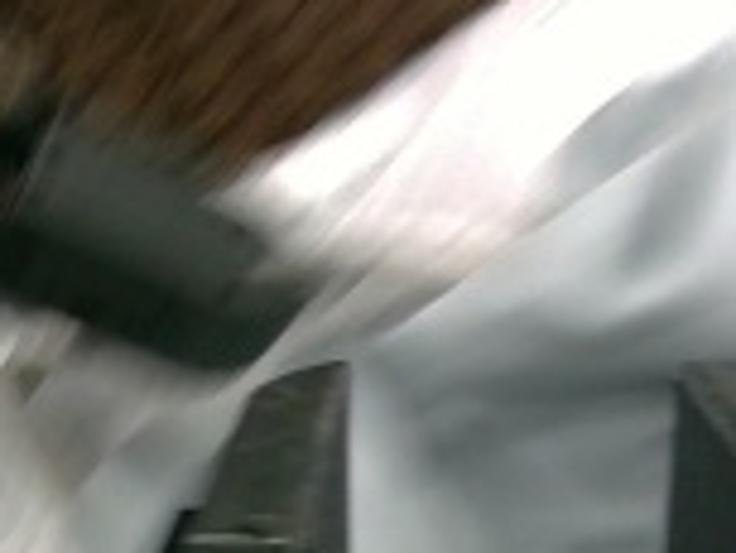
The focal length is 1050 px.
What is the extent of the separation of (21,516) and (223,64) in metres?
0.11

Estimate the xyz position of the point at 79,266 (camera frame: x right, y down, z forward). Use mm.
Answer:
(-34, -1, 127)

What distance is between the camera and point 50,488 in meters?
0.21

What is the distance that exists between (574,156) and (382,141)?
50 mm

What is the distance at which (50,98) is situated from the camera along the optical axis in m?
0.13

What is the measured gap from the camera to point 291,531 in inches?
2.90

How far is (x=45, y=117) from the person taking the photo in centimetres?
13.2

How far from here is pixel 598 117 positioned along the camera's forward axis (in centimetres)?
27.6

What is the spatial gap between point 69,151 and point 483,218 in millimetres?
139

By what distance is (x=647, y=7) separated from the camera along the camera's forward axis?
0.31 metres

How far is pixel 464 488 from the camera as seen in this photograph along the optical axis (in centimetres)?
20.3

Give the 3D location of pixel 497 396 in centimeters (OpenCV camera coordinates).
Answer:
(2.6, 2.4, 20.8)

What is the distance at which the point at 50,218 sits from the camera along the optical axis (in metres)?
0.12

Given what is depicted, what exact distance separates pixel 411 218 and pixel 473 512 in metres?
0.08

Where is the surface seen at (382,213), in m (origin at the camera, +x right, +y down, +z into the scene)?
(0.004, -0.015, 0.257)

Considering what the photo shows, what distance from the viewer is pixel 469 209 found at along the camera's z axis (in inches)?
10.11

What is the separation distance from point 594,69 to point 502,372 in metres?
0.12

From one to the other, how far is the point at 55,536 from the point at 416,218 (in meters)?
0.11
